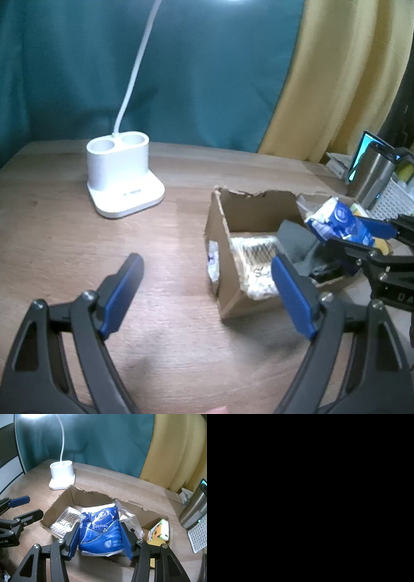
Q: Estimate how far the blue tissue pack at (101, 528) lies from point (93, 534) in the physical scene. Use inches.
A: I'd say 0.5 inches.
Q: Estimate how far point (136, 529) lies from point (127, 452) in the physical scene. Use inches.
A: I'd say 12.8 inches.
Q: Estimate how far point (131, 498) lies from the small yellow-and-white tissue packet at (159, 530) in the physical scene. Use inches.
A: I'd say 6.6 inches.
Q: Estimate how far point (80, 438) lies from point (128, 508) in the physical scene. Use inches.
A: I'd say 15.1 inches.
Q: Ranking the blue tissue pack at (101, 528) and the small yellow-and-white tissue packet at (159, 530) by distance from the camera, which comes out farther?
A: The small yellow-and-white tissue packet.
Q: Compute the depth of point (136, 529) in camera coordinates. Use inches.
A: Somewhere near 5.0 inches.
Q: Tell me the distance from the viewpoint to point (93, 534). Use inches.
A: 3.9 inches, roughly.
